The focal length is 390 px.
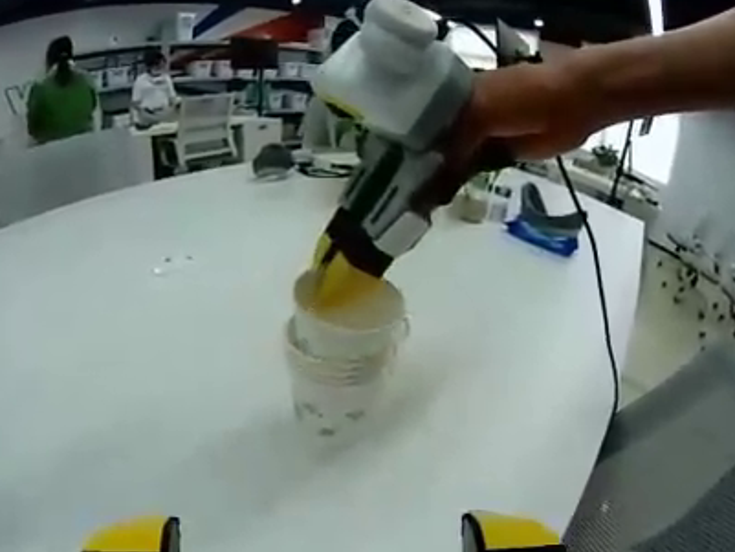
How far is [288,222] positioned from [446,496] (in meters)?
0.584

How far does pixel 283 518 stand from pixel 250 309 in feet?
0.901

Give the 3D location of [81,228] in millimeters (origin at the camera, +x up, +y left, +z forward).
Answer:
(129, 600, 660)

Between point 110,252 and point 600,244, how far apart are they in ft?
3.819

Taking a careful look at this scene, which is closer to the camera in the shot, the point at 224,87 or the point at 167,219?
the point at 167,219

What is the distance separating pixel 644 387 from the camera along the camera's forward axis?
1739mm

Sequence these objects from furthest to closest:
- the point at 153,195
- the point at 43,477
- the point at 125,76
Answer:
1. the point at 125,76
2. the point at 153,195
3. the point at 43,477

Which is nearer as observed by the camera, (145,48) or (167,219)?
(167,219)

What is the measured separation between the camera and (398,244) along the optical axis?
247 mm

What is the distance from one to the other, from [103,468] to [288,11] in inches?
253.18

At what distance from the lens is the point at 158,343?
374 mm

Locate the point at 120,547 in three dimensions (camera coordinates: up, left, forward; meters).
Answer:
(-0.066, 0.061, 0.063)

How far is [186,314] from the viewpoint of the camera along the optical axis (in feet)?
1.410

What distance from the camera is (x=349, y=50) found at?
0.195 metres

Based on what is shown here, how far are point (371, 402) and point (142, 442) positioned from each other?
0.196 metres

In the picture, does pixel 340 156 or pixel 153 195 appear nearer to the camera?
pixel 153 195

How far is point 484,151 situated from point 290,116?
5.355 meters

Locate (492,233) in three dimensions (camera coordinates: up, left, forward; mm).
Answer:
(99, -277, 830)

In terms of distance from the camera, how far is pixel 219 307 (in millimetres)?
451

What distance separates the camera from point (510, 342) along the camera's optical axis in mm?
465

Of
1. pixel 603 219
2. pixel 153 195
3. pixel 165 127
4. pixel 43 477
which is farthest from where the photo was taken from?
pixel 165 127

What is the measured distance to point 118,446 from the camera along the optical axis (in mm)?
249

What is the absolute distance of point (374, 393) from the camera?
0.285 m
